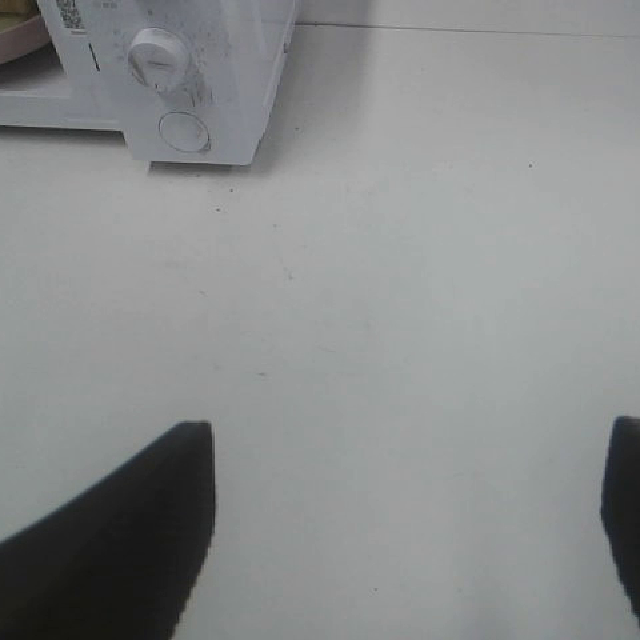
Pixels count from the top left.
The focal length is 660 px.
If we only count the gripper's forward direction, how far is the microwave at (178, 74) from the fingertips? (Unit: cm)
around 36.2 centimeters
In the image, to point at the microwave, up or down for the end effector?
up
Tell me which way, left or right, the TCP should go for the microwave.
left
